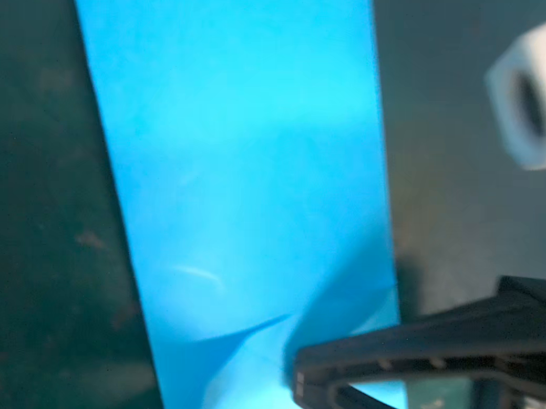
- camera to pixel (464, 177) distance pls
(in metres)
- 0.163 metres
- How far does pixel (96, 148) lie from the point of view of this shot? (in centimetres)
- 9.6 centimetres
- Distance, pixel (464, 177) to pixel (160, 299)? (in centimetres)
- 14.0 centimetres
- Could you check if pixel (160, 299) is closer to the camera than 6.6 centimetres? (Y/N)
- N
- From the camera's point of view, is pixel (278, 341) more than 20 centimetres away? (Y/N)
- N
